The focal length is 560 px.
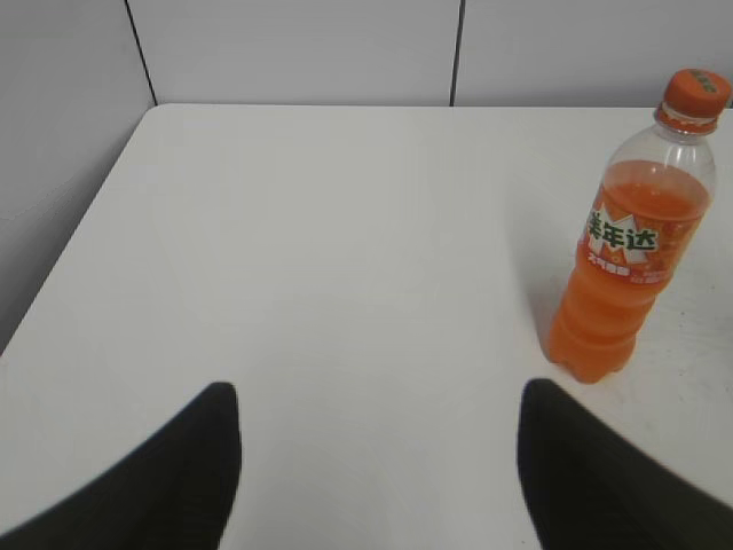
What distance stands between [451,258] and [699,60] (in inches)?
17.85

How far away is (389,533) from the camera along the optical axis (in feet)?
1.127

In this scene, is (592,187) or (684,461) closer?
(684,461)

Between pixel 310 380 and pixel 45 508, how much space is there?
0.606 ft

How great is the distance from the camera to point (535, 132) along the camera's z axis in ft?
2.223

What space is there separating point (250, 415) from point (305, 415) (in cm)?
3.9

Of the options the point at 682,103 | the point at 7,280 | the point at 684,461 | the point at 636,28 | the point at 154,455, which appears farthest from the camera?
the point at 636,28

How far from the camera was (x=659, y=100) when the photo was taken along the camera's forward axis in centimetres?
74.1

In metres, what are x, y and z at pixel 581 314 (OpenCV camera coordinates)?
(0.150, 0.041, 0.395)

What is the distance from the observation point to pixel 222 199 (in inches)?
23.09

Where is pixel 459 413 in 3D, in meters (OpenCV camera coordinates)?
(0.067, 0.112, 0.404)

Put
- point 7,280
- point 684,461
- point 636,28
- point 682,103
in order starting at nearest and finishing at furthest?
point 682,103
point 684,461
point 7,280
point 636,28

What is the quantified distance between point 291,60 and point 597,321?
0.491 meters

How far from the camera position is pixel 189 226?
0.556 meters

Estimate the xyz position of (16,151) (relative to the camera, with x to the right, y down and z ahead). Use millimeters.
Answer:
(-315, -94, 513)

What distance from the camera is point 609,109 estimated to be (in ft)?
2.347

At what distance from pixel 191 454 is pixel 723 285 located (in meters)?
0.529

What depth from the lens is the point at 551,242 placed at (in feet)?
1.760

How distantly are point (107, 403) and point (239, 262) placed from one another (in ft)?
0.535

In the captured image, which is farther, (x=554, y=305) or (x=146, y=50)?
(x=146, y=50)

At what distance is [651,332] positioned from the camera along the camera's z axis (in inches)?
18.06

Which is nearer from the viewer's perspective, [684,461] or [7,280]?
[684,461]

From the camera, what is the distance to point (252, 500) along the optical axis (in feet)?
1.176
